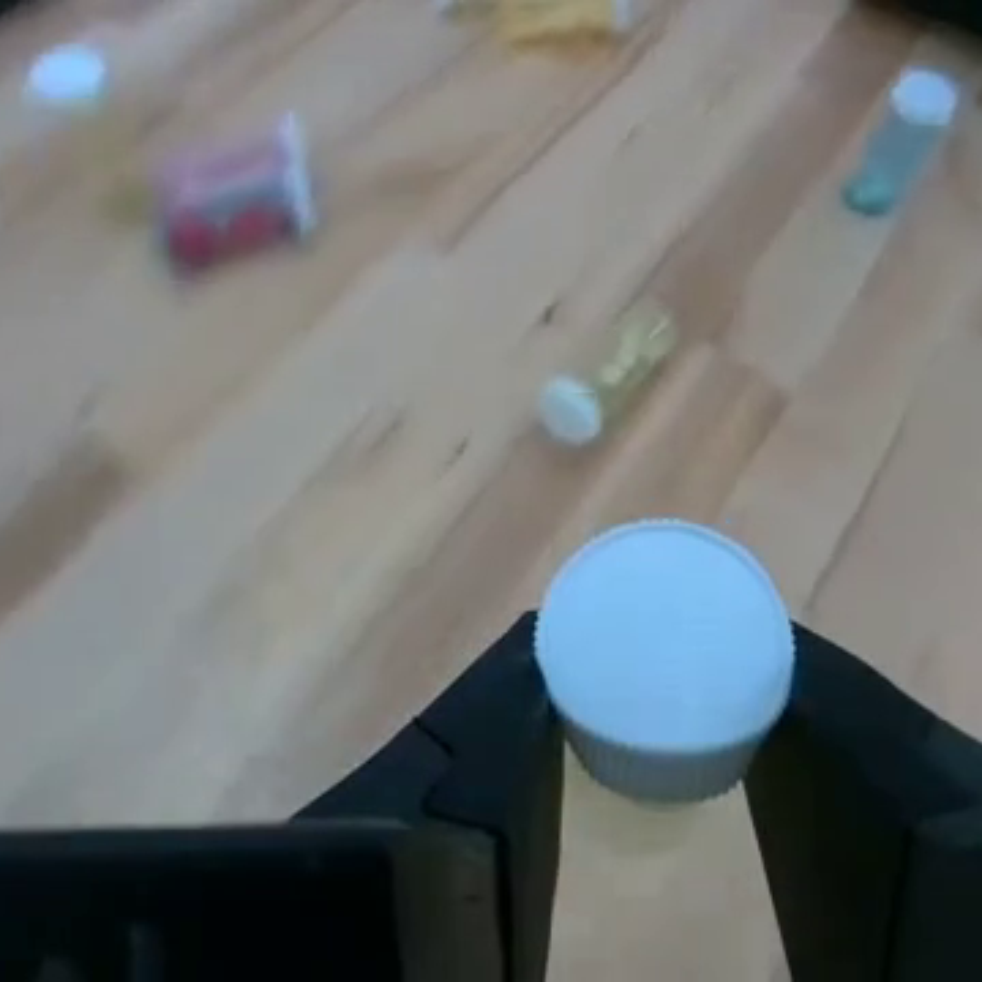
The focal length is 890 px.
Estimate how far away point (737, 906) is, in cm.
27.3
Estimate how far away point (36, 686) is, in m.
0.278
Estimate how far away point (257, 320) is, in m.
0.352
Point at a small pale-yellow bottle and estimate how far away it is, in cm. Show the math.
Pixel: (661, 669)
Edges: (612, 527), (727, 790)
Apparent size = √((727 - 612)² + (790 - 527)²) = 287 px
True size ≈ 2.9 cm
Depth = focal length · true size / apparent size = 890 · 2.9 / 287 = 9.0 cm
